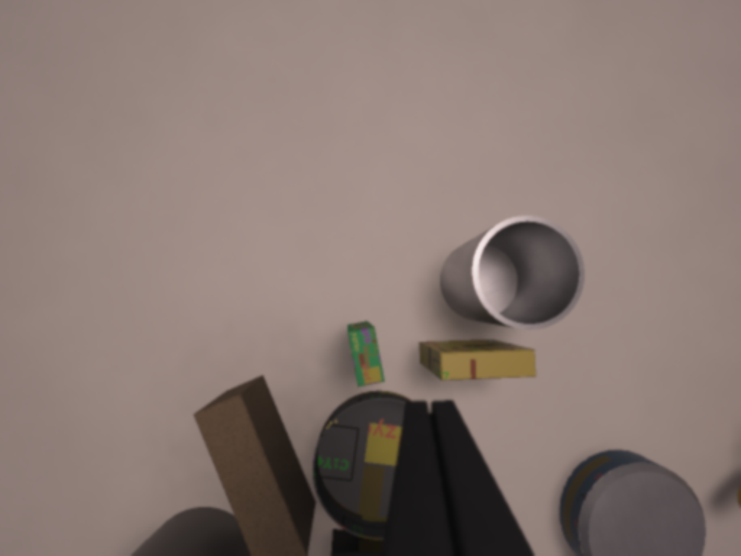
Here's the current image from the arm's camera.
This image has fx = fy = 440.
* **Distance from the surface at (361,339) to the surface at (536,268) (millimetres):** 132 mm
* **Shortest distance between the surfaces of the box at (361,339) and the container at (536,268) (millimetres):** 56 mm
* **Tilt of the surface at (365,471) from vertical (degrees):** 90°
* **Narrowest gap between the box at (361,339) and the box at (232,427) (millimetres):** 61 mm
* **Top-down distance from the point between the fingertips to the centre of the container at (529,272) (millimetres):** 90 mm
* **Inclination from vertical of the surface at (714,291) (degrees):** 90°
